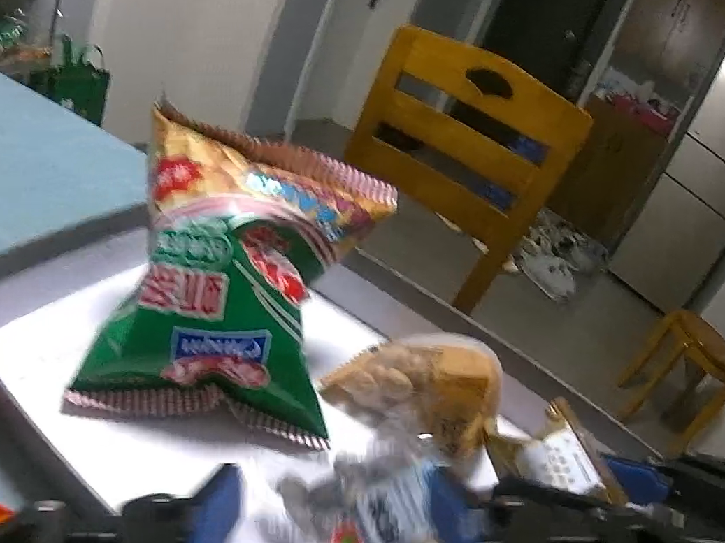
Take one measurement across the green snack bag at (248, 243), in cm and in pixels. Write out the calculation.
Physical span ~ 12.3 cm
Edge pixels: (197, 412), (279, 145)
Span in the image = sqrt((279 - 197)**2 + (412 - 145)**2) = 279 px
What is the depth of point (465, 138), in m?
1.012
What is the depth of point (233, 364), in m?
0.198
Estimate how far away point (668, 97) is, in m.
2.978
